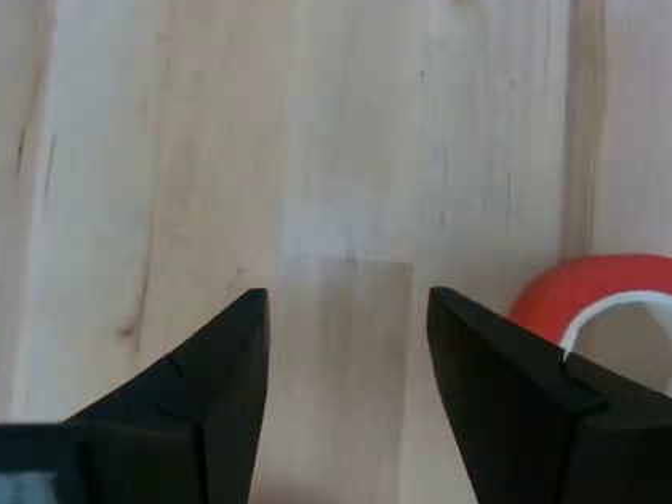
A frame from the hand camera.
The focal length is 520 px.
Measured along the approach axis, the fingertips are short of the red tape roll by 1.0 inches.
The horizontal offset in the image from the tool tip to the red tape roll is 2.4 inches to the right.
